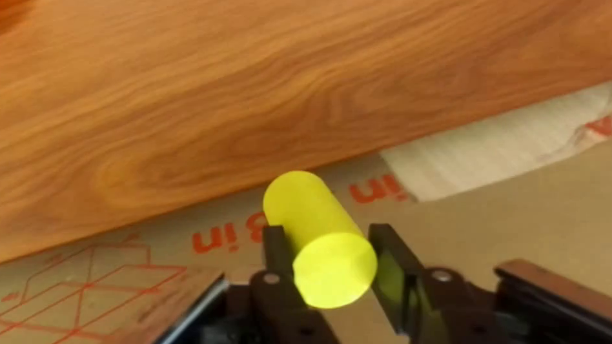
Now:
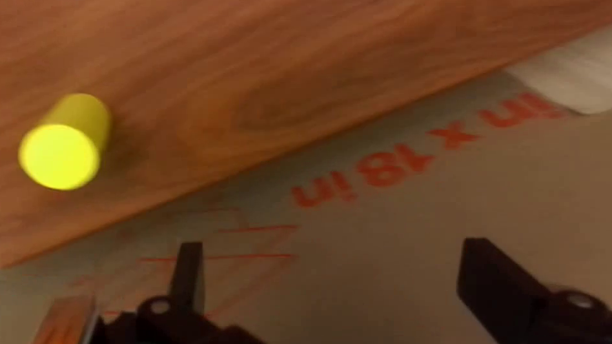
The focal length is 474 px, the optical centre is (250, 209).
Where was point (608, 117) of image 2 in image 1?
[438, 205]
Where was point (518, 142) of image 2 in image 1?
[366, 218]
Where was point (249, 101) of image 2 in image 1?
[148, 165]
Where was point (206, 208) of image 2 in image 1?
[121, 243]
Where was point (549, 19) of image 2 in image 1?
[399, 121]
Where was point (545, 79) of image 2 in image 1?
[404, 164]
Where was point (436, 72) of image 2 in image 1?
[305, 154]
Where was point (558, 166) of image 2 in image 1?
hidden
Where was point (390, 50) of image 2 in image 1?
[265, 134]
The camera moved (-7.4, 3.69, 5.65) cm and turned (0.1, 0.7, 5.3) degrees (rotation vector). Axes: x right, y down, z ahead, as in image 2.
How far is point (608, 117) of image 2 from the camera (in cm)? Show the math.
Same point in image 1: (438, 205)
Lens distortion: small
Without the rotation = (438, 205) rotated by (-0.1, -0.7, -5.3) degrees = (430, 189)
Shift in x = 430 − 608 = -178 px
Pixels from centre = 430 − 250 = 180 px
Depth = (focal length × move right − pixels from centre × move ahead) ÷ shift = (474 × (-7.4) − 180 × 5.65) ÷ (-178) = (-3507.6 − 1017) ÷ (-178) = -4524.6 ÷ (-178) = 25.4 cm
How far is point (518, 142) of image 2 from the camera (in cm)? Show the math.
Same point in image 1: (366, 218)
Lens distortion: small
Without the rotation = (366, 218) rotated by (-0.1, -0.7, -5.3) degrees = (360, 208)
Shift in x = 360 − 518 = -158 px
Pixels from centre = 360 − 250 = 110 px
Depth = (focal length × move right − pixels from centre × move ahead) ÷ shift = (474 × (-7.4) − 110 × 5.65) ÷ (-158) = (-3507.6 − 621.5) ÷ (-158) = -4129.1 ÷ (-158) = 26.1 cm
